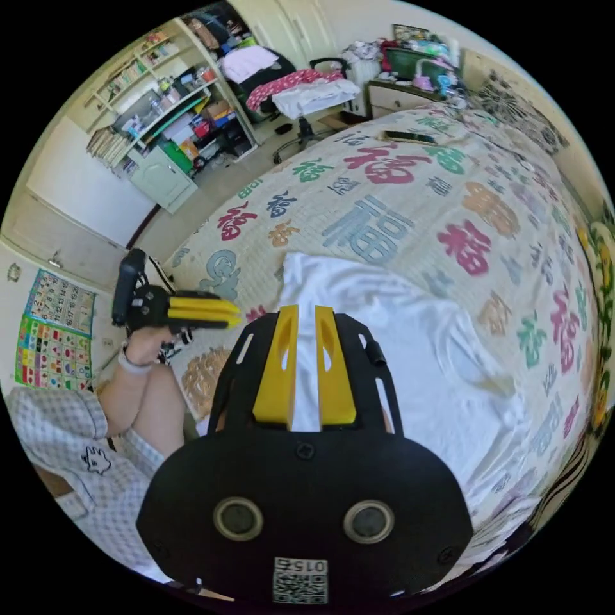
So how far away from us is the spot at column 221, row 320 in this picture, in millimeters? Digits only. 275
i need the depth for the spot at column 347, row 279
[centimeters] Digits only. 30.8
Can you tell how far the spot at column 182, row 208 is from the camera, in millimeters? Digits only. 1372
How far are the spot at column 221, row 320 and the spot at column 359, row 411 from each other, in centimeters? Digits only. 27.0
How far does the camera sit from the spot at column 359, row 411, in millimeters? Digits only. 60
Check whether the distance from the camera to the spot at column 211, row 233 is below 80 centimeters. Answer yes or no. Yes
